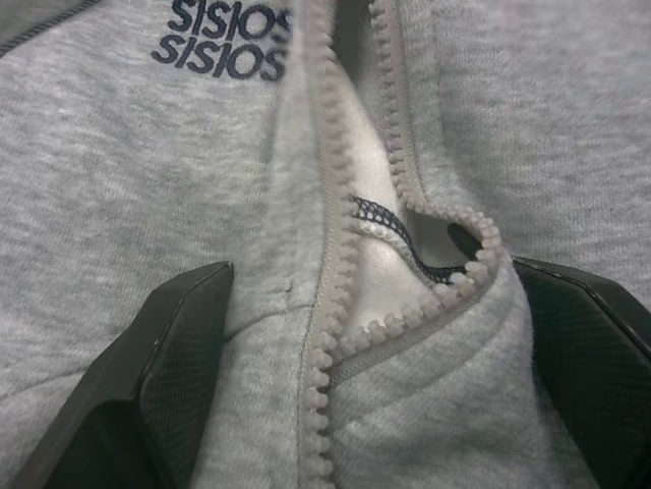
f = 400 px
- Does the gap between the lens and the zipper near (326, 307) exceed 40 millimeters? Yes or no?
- yes
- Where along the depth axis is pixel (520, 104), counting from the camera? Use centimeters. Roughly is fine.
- 9 centimeters or so.
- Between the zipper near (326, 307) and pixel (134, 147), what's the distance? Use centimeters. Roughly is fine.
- That's roughly 6 centimeters.
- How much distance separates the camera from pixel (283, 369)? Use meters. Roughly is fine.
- Looks like 0.08 meters.
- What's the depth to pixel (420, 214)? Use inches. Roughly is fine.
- Close to 4 inches.
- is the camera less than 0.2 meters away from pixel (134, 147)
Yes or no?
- yes
